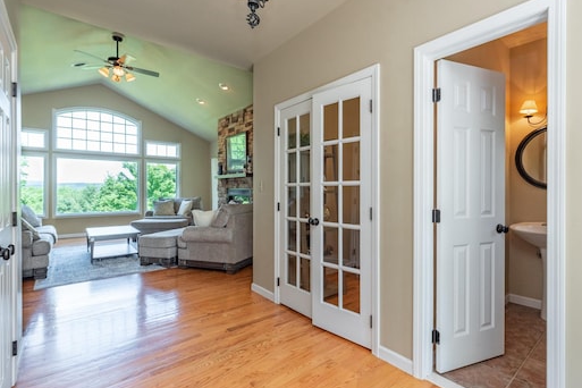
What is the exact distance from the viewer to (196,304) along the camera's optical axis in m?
3.45

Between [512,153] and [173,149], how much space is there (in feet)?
29.9

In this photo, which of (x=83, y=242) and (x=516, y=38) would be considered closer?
(x=516, y=38)

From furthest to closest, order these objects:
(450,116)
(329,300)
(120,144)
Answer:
(120,144) > (329,300) > (450,116)

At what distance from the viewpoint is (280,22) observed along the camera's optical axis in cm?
287

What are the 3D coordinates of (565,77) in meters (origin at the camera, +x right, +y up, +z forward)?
(1.23, 0.52, 1.29)

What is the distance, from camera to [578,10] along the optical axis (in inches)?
49.6

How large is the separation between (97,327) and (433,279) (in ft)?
9.48

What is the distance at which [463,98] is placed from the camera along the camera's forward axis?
2002mm

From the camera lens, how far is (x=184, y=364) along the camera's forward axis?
2.28 metres

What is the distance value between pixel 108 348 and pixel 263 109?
2.66m

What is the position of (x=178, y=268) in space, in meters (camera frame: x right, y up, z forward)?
(-1.71, -1.15, 5.02)

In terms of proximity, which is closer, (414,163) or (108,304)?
(414,163)

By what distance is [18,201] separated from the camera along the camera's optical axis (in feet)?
7.71

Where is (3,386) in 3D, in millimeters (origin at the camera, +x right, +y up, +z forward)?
(-1505, -1017, 1805)

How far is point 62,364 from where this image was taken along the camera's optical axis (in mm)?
2353

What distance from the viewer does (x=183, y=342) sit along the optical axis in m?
2.62

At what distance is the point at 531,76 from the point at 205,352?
3931 millimetres

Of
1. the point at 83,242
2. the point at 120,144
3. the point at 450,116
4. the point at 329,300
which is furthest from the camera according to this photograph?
the point at 120,144

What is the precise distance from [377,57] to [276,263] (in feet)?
7.42

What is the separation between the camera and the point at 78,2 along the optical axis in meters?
2.78

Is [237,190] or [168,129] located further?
[168,129]

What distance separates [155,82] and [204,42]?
15.6 ft
